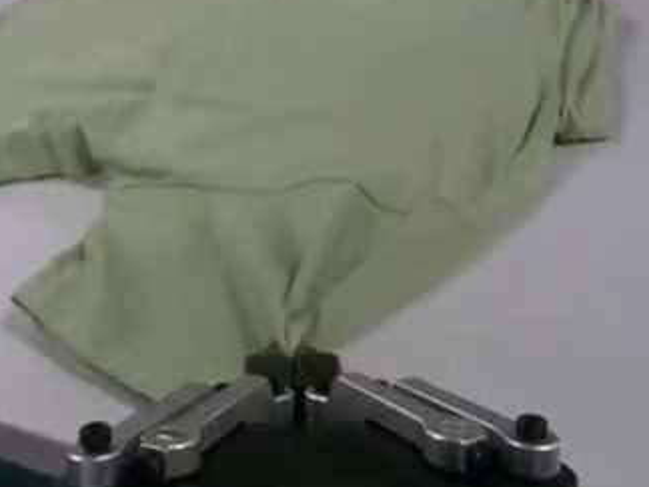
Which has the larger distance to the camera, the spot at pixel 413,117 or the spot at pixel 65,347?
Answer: The spot at pixel 413,117
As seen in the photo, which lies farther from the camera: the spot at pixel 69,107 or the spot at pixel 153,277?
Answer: The spot at pixel 69,107
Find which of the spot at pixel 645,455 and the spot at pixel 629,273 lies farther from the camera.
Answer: The spot at pixel 629,273
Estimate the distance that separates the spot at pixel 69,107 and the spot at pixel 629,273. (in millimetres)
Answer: Approximately 342 mm
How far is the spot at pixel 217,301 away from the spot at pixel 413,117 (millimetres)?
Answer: Approximately 182 mm
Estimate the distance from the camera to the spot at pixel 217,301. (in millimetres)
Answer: Approximately 268 mm
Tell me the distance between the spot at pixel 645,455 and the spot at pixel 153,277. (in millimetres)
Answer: Approximately 187 mm
